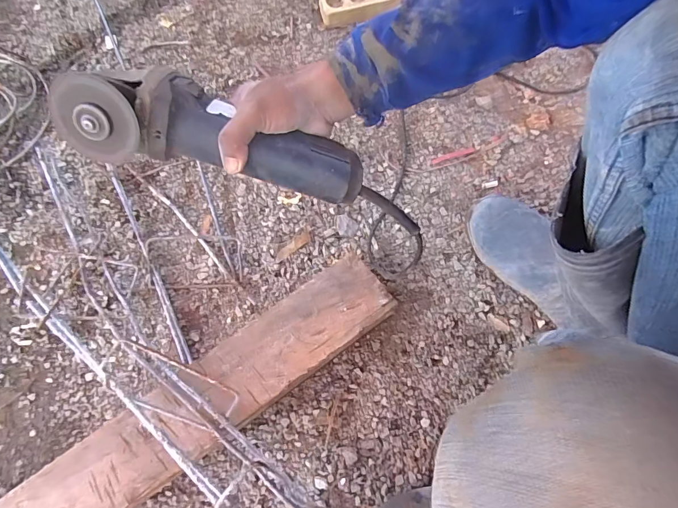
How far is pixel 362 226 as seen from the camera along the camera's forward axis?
0.636 metres

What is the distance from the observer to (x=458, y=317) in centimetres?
59.1

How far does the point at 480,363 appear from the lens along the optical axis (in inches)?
22.37

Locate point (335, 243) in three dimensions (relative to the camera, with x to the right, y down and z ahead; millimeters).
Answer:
(-9, -17, 629)

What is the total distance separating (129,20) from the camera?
80.3 cm

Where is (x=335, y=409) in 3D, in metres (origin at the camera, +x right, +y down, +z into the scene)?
(-0.008, 0.204, 0.526)

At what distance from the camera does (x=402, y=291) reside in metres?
0.606

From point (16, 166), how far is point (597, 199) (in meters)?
0.843

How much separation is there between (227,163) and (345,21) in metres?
0.618

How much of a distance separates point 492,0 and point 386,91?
97 mm

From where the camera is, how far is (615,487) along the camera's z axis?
138mm

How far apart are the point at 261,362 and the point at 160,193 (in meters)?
0.344

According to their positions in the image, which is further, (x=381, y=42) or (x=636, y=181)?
(x=381, y=42)

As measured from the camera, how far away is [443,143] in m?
0.712

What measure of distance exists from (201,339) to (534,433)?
48.9 centimetres

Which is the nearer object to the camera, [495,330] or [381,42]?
[381,42]

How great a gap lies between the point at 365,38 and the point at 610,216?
0.240 m

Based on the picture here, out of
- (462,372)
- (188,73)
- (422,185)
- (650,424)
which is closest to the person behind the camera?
(650,424)

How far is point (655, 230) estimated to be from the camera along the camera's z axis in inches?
11.85

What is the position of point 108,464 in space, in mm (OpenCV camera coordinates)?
(-269, 245, 442)

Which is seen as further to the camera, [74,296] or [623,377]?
[74,296]

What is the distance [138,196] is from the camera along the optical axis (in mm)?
645

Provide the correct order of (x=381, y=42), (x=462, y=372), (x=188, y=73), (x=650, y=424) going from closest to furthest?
(x=650, y=424) → (x=381, y=42) → (x=462, y=372) → (x=188, y=73)
